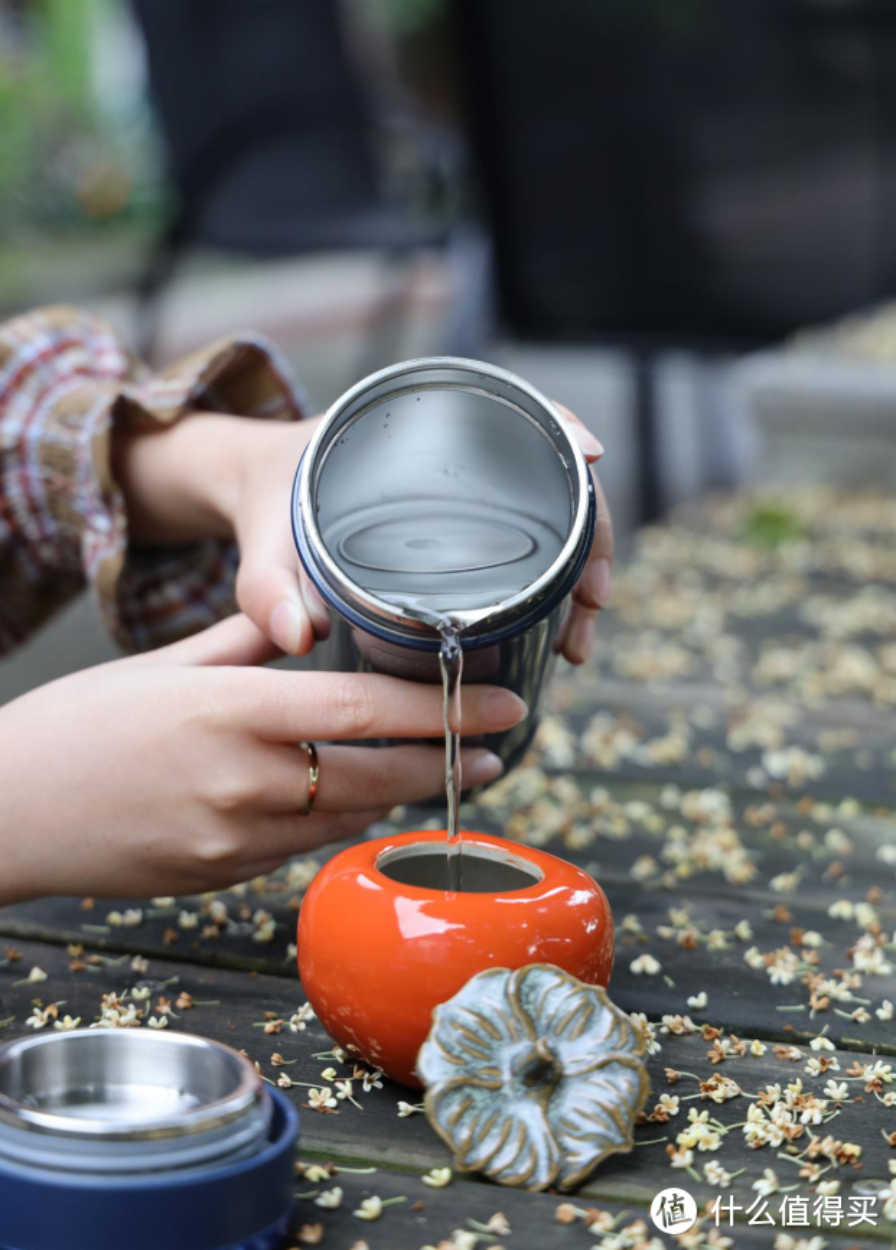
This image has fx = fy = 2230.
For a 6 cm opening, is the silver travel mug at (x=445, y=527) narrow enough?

No.

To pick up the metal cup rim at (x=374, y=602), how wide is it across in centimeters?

About 7.2 cm.

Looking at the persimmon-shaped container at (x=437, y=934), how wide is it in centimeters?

About 7.5 cm.

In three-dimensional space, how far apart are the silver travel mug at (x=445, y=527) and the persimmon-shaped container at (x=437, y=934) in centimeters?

About 11.7 cm.

